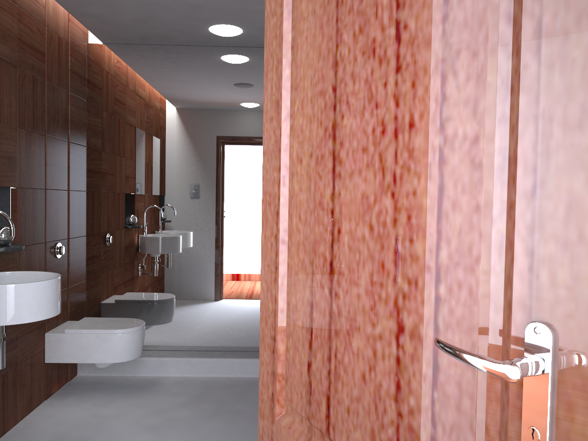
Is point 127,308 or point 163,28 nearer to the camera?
point 163,28

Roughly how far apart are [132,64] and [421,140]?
344cm

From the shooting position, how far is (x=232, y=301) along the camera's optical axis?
3685 mm

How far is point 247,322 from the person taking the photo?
369 centimetres

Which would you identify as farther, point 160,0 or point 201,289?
point 201,289

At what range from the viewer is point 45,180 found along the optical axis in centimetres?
302

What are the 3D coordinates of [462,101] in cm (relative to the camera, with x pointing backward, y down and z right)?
(-52, -12, 17)

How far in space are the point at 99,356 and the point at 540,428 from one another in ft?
9.93

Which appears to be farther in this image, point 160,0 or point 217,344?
point 217,344

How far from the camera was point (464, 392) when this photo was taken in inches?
20.6

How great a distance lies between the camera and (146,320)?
3.68 m

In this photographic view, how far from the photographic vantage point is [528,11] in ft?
1.47

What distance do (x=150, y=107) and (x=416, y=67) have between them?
10.8 feet

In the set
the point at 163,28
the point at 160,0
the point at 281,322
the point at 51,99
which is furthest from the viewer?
the point at 163,28

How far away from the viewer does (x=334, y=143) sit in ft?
2.47

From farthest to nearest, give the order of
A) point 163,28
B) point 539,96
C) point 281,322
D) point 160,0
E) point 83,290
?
point 83,290 → point 163,28 → point 160,0 → point 281,322 → point 539,96

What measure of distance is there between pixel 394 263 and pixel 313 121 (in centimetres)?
29

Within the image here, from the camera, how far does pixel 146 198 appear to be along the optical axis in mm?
3643

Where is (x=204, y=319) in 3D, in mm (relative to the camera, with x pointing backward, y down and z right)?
(-3686, 717, -650)

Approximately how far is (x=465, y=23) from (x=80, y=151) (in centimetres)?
342

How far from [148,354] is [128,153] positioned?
1.43 m

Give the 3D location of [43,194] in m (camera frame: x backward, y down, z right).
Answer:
(-3.00, -0.15, -1.47)

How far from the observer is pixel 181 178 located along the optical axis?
3643mm
